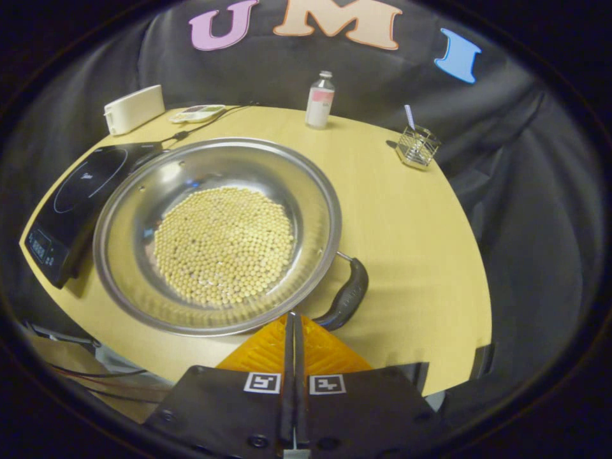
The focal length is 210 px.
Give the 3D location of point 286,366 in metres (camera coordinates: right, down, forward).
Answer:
(-0.009, 0.075, 0.078)

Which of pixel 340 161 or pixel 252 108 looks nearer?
pixel 340 161

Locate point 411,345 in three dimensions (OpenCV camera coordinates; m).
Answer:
(0.127, 0.154, 0.183)

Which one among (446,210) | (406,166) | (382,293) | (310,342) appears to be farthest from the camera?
(406,166)

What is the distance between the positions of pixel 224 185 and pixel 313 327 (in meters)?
0.256

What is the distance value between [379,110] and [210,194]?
0.618 metres

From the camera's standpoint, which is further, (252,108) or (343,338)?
(252,108)

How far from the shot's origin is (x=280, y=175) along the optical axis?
27.0 cm

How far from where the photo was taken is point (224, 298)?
191 mm

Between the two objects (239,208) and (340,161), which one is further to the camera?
(340,161)

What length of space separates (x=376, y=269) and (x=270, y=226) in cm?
15.0

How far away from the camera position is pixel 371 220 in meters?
0.306

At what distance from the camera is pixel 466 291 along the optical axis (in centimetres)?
23.8

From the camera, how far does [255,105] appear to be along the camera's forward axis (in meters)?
0.602

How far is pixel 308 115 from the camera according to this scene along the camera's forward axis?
474mm

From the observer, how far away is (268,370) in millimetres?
76

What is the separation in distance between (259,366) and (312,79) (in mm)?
739

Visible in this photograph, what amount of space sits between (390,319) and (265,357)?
0.577ft

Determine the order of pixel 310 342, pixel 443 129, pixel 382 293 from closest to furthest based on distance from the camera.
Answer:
pixel 310 342
pixel 382 293
pixel 443 129

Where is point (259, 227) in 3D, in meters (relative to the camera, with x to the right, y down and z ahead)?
(-0.058, -0.003, 0.254)

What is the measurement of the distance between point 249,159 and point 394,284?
278mm

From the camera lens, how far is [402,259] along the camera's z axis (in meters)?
0.265

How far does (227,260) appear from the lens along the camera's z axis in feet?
0.724
